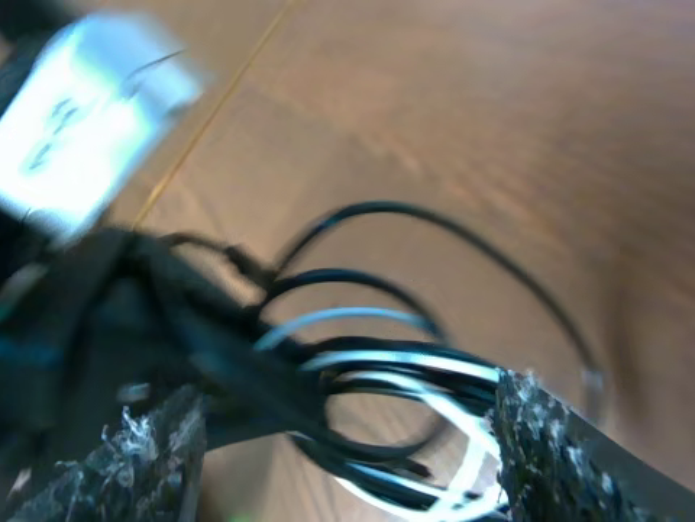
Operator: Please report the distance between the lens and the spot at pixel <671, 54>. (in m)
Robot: 0.324 meters.
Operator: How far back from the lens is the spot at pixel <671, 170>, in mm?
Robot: 295 millimeters.
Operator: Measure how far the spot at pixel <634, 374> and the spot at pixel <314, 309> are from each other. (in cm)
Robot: 27.3 centimeters.
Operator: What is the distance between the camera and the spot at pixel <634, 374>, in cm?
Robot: 26.5 centimeters.
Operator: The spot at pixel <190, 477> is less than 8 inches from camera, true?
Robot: Yes.
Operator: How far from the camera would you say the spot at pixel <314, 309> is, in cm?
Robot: 45.7 centimeters.
